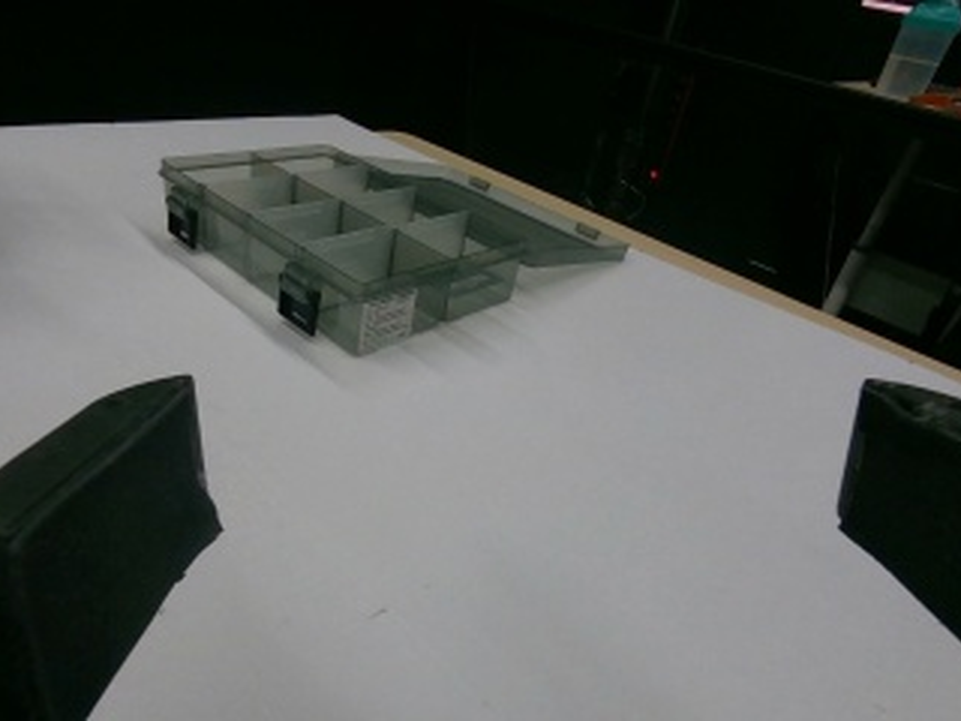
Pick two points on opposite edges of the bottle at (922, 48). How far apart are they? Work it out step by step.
Actual size ~ 8.4 cm
Endpoints: (898, 35), (942, 60)
Apparent size = sqrt((942 - 898)**2 + (60 - 35)**2) = 51 px
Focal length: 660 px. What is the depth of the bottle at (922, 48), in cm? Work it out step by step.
Depth = focal length * actual size / apparent size = 660 * 8.4 / 51 = 108.7 cm
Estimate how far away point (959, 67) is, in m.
1.491
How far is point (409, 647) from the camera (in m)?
0.196
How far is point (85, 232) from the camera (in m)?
0.391
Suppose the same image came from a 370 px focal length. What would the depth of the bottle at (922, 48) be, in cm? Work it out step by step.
Depth = focal length * actual size / apparent size = 370 * 8.4 / 51 = 60.9 cm
